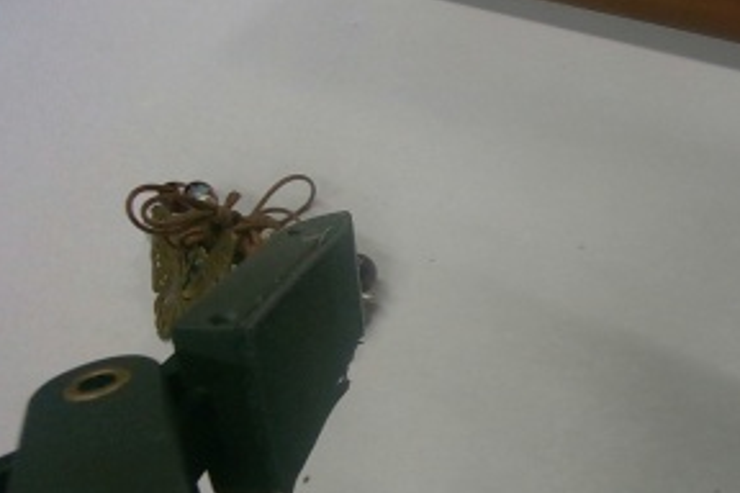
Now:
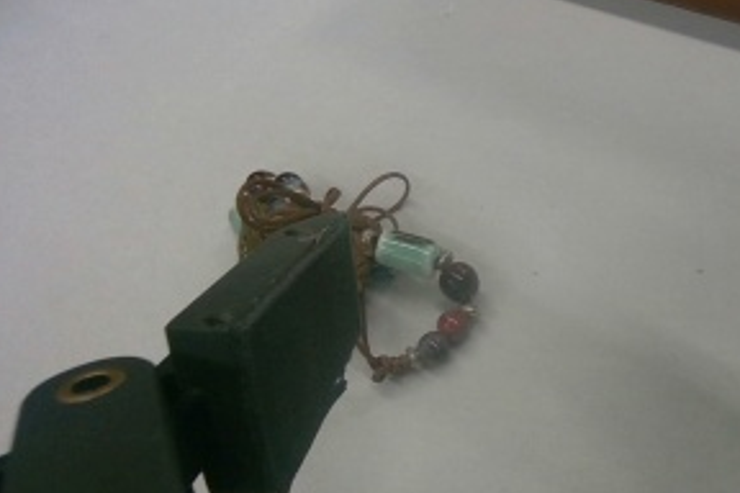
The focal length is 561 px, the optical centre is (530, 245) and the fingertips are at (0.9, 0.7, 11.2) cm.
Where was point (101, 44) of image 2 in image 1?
[19, 69]
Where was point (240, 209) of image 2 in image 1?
[145, 218]
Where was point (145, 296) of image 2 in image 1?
[65, 308]
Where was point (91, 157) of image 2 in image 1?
[9, 180]
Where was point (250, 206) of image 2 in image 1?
[160, 215]
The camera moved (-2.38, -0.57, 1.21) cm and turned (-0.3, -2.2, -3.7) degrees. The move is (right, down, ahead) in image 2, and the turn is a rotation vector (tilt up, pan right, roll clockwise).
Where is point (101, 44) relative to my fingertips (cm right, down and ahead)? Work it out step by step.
Match in image 1: (19, 69)
Lens distortion: small
Corrected for the turn = (19, 69) rotated by (0.3, 2.2, 3.7) degrees = (68, 41)
Disparity in x = 68 - 101 = -33 px
Pixels from centre = 68 - 530 = -462 px
Depth = (focal length * move right - pixels from centre * move ahead) / disparity = (561 * (-2.38) - (-462) * 1.21) / (-33) = (-1335.18 - (-559.02)) / (-33) = -776.16 / (-33) = 23.5 cm
Right of the camera: about -18.2 cm
Down from the camera: about -8.5 cm
Offset = (right, down, depth) - fingertips = (-18.2, -8.5, 23.5) - (0.9, 0.7, 11.2) = (-19.1, -9.2, 12.3) cm
If I closed now, would that point be between the fingertips? no
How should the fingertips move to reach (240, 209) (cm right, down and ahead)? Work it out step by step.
Match in image 1: (145, 218)
Lens distortion: small
Corrected for the turn = (145, 218) rotated by (0.3, 2.2, 3.7) degrees = (178, 192)
Disparity in x = 178 - 240 = -62 px
Pixels from centre = 178 - 530 = -352 px
Depth = (focal length * move right - pixels from centre * move ahead) / disparity = (561 * (-2.38) - (-352) * 1.21) / (-62) = (-1335.18 - (-425.92)) / (-62) = -909.26 / (-62) = 14.7 cm
Right of the camera = (x - centre x) * depth / focal length = (240 - 530) * 14.7 / 561 = -7.6 cm
Down from the camera = (y - centre y) * depth / focal length = (209 - 245) * 14.7 / 561 = -0.9 cm
Offset = (right, down, depth) - fingertips = (-7.6, -0.9, 14.7) - (0.9, 0.7, 11.2) = (-8.5, -1.6, 3.5) cm
If I closed now, would that point be between the fingertips? no
